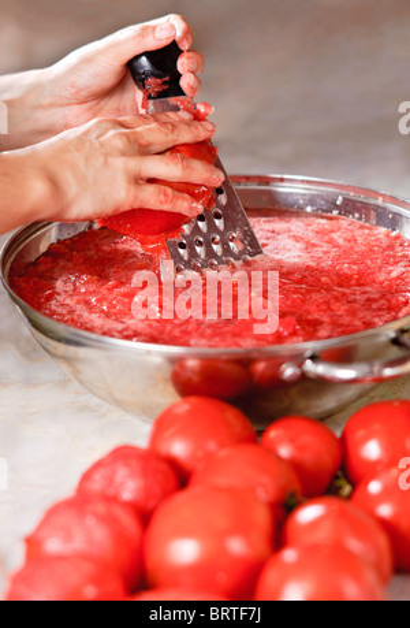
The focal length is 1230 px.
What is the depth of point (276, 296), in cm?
95.5
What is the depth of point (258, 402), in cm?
86.6
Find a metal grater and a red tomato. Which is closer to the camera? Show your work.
Metal grater: pixel (227, 211), depth ≈ 104.3 cm
Red tomato: pixel (209, 541), depth ≈ 72.0 cm
Depths: 72.0 < 104.3
Closer: red tomato
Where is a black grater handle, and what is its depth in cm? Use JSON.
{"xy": [157, 71], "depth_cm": 102.9}
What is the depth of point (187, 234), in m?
1.021
